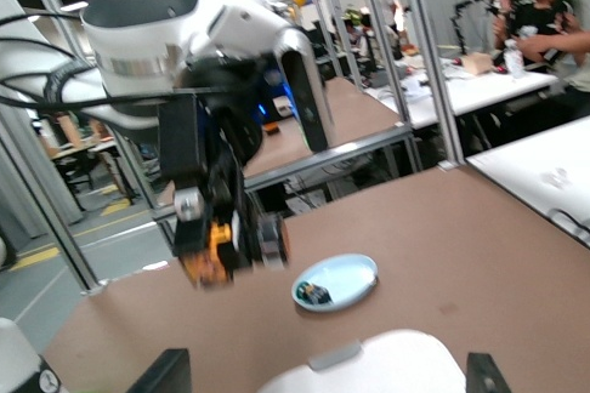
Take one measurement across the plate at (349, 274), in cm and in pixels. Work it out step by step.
True span ≈ 18.4 cm
Edges: (296, 302), (375, 263)
Apparent span = √((375 − 296)² + (302 − 263)²) = 88 px
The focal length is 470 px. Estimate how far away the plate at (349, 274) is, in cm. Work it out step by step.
Depth = focal length × true span ÷ apparent span = 470 × 18.4 ÷ 88 = 98.3 cm
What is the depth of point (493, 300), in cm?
80.6
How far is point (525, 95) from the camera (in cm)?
236.3
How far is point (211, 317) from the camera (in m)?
1.03
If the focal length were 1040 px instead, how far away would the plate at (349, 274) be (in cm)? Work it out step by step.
Depth = focal length × true span ÷ apparent span = 1040 × 18.4 ÷ 88 = 217.5 cm
